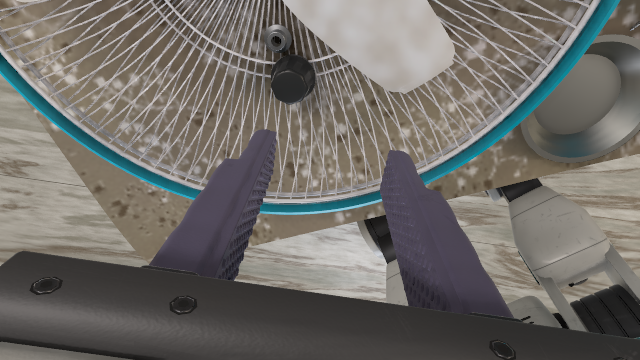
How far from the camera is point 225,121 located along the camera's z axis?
398mm

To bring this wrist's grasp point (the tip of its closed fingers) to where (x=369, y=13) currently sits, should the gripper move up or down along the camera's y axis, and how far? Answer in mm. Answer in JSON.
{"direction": "up", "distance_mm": 112}

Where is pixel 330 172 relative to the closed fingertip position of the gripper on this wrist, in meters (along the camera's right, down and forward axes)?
(0.006, 0.002, 0.216)

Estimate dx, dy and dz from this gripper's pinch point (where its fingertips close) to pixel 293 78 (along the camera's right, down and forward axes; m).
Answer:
(-0.027, -0.076, 0.125)

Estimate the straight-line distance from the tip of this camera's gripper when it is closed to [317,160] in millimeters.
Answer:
210

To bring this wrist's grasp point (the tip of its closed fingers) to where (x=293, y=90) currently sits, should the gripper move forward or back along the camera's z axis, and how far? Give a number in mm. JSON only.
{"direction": "forward", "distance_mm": 130}

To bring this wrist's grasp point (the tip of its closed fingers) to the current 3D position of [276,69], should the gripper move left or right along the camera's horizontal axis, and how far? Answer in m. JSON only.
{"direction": "left", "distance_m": 0.043}

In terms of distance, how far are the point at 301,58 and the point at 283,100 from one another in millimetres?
41

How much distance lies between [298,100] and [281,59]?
0.135 ft

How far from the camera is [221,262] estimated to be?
0.10 m

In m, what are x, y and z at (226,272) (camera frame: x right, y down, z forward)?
(-0.026, 0.026, 0.109)

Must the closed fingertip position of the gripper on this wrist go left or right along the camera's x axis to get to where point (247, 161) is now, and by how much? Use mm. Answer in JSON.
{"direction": "left", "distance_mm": 34}

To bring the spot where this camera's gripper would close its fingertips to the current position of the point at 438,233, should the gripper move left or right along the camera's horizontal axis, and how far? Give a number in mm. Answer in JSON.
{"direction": "right", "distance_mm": 34}

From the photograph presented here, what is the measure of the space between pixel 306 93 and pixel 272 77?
1.41 inches

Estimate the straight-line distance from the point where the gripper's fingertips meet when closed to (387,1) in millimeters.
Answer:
144

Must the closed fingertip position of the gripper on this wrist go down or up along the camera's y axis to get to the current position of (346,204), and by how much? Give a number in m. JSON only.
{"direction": "down", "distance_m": 0.031}

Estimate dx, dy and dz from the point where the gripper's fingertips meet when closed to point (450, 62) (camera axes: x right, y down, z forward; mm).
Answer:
(92, -78, 87)

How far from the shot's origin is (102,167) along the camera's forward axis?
42.6 cm

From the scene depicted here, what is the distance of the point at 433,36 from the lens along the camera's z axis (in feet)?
0.94

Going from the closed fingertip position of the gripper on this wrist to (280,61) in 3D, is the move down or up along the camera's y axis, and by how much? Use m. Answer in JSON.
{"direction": "up", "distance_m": 0.095}
